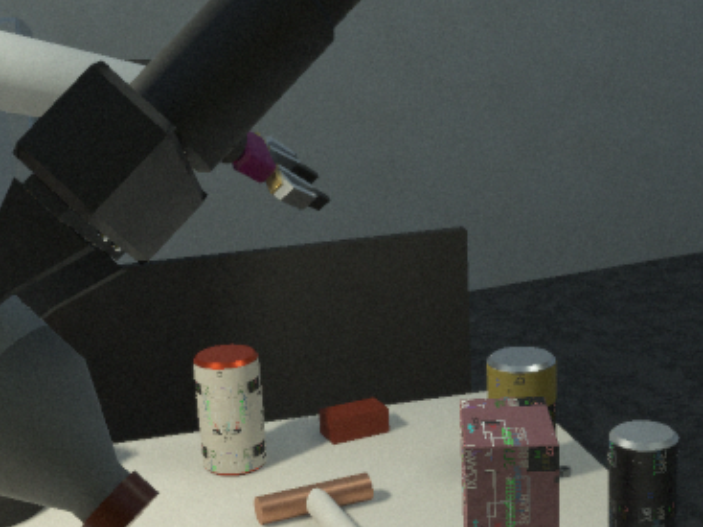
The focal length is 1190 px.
Please identify which of point column 456, row 476 and point column 447, row 343 is nearest the camera. -> Of point column 456, row 476 and point column 447, row 343, the camera is closer to point column 456, row 476.
Quick one: point column 512, row 353 nearer the lens than the can at column 642, row 508? (Y/N) -> N
Depth order question: does point column 182, row 355 come after point column 228, row 115 going away from the camera? (Y/N) -> Y
How far into the scene is point column 474, row 504, counting from the camera? -> In this image, the depth of point column 474, row 504 is roughly 829 millimetres.
